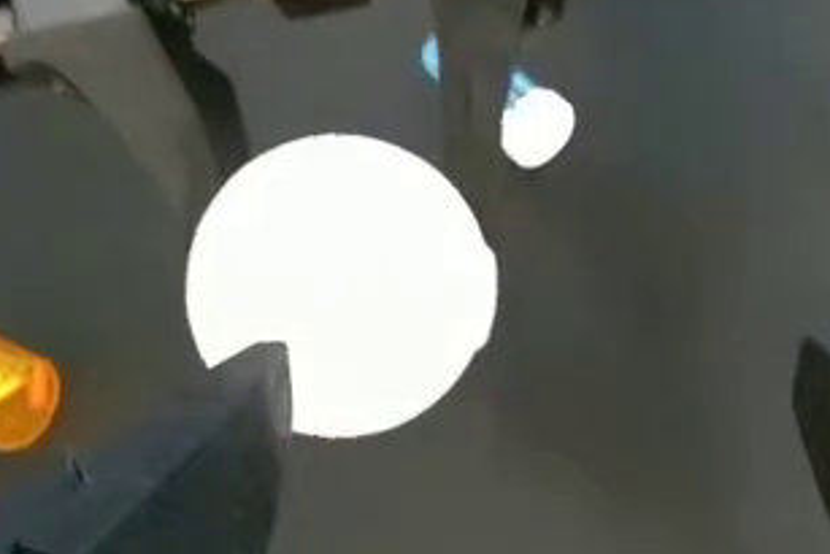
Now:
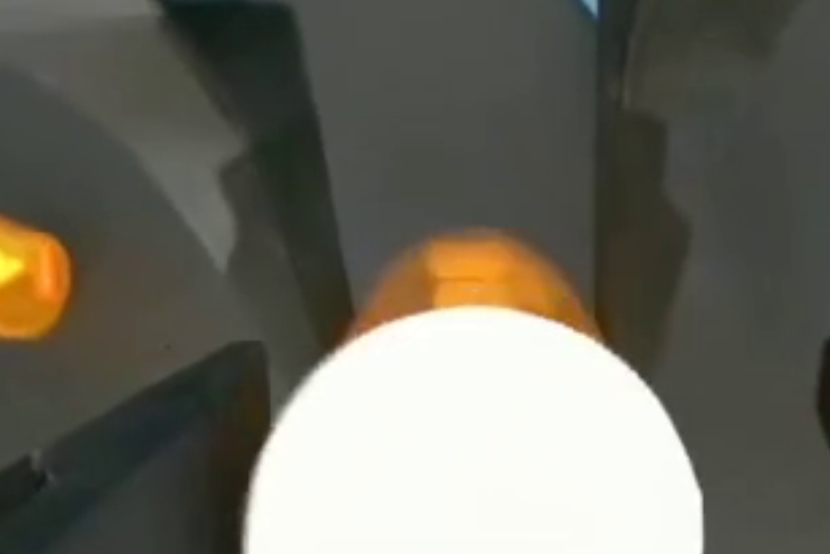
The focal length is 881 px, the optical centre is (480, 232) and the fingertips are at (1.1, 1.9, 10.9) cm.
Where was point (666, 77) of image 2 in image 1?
[462, 41]
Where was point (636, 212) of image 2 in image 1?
[465, 147]
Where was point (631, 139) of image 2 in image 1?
[453, 94]
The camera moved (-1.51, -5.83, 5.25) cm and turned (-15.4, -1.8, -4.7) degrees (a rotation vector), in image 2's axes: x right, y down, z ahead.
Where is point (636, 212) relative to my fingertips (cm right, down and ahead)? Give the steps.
In image 1: (465, 147)
Lens distortion: small
Without the rotation = (465, 147) rotated by (15.4, 1.8, 4.7) degrees = (510, -104)
Disparity in y = -104 - 212 = -316 px
Pixels from centre = -104 - 232 = -336 px
Depth = (focal length · move down - pixels from centre · move ahead) / disparity = (881 · (-5.83) - (-336) · 5.25) / (-316) = (-5136.23 - (-1764)) / (-316) = -3372.23 / (-316) = 10.7 cm
Right of the camera = (x - centre x) · depth / focal length = (636 - 480) · 10.7 / 881 = 1.9 cm
Down from the camera = (y - centre y) · depth / focal length = (212 - 232) · 10.7 / 881 = -0.2 cm
From the fingertips = (right, down, depth) - fingertips = (1.9, -0.2, 10.7) - (1.1, 1.9, 10.9) = (0.8, -2.1, -0.2) cm
If I closed now, would that point be between the fingertips? no
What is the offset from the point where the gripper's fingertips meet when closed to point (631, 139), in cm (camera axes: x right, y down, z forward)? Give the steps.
In image 1: (453, 94)
Lens distortion: small
Without the rotation = (453, 94) rotated by (15.4, 1.8, 4.7) degrees = (502, -166)
Disparity in y = -166 - 139 = -305 px
Pixels from centre = -166 - 232 = -398 px
Depth = (focal length · move down - pixels from centre · move ahead) / disparity = (881 · (-5.83) - (-398) · 5.25) / (-305) = (-5136.23 - (-2089.5)) / (-305) = -3046.73 / (-305) = 10.0 cm
Right of the camera = (x - centre x) · depth / focal length = (631 - 480) · 10.0 / 881 = 1.7 cm
Down from the camera = (y - centre y) · depth / focal length = (139 - 232) · 10.0 / 881 = -1.1 cm
From the fingertips = (right, down, depth) - fingertips = (1.7, -1.1, 10.0) - (1.1, 1.9, 10.9) = (0.6, -3.0, -0.9) cm
If I closed now, would that point be between the fingertips? no
